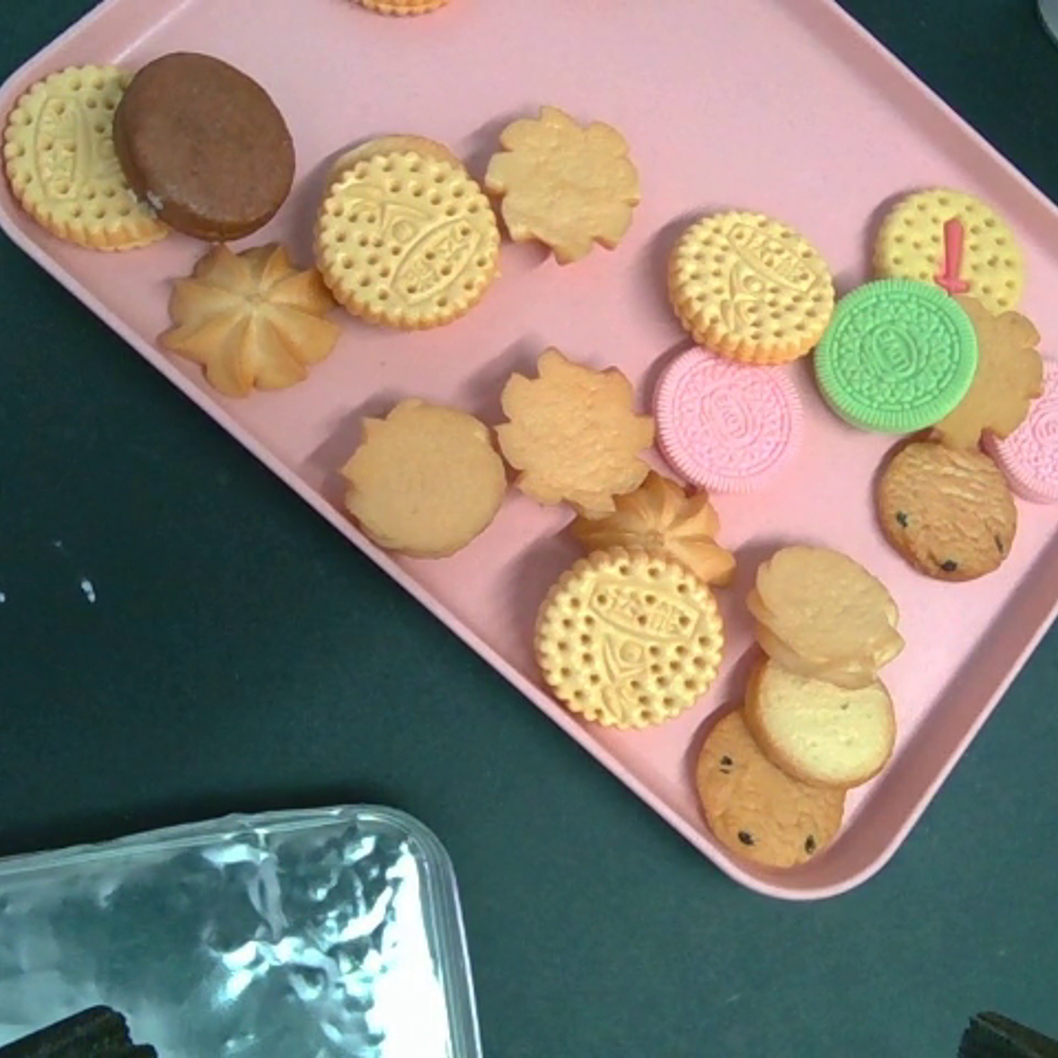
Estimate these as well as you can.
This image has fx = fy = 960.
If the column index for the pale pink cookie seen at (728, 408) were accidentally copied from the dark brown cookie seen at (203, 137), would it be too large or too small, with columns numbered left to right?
too small
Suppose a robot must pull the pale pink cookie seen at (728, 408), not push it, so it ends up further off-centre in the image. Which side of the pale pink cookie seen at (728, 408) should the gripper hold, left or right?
right
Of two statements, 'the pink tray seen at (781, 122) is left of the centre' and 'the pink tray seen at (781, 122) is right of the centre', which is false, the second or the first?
the first
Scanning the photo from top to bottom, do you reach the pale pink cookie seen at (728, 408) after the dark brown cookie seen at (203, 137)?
yes
